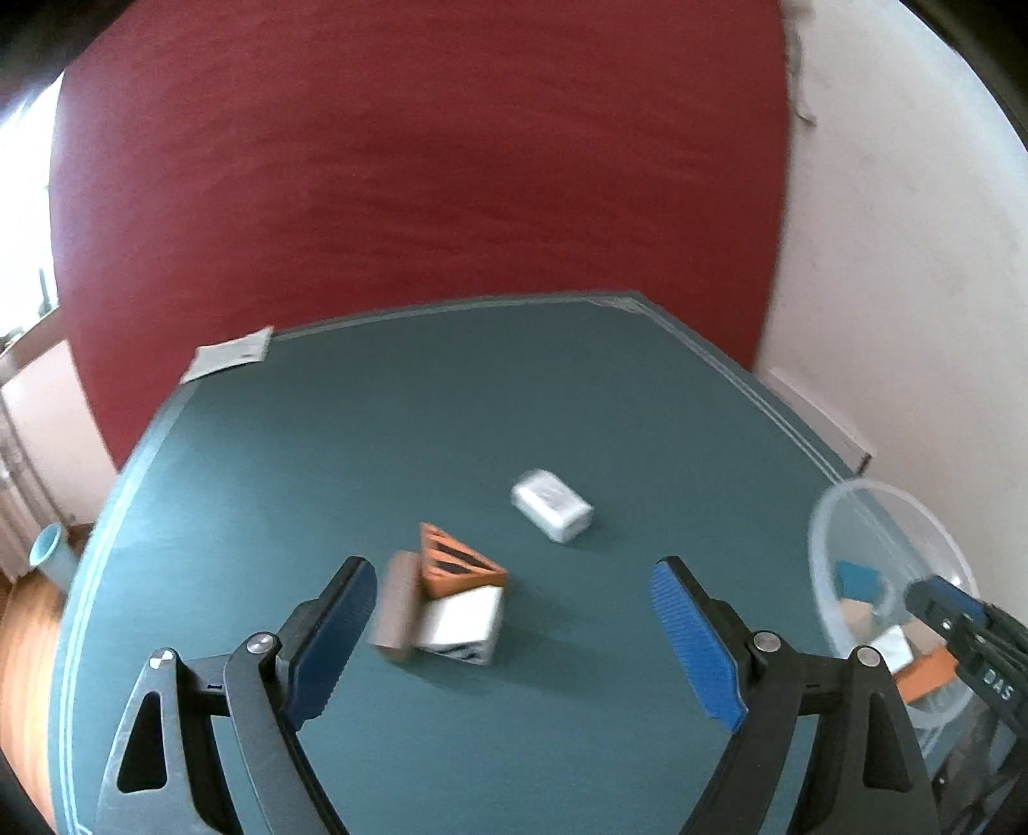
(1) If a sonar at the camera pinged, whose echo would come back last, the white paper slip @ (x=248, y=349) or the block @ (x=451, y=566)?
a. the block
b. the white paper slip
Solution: b
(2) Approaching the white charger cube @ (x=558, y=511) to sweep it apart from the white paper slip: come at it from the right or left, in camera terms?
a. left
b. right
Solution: a
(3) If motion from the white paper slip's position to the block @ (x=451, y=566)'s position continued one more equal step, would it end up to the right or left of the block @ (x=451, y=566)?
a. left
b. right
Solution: b
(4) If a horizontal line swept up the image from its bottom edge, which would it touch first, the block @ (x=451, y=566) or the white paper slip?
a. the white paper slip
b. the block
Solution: b
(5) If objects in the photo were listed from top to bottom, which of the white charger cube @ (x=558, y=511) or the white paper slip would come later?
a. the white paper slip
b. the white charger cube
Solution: b
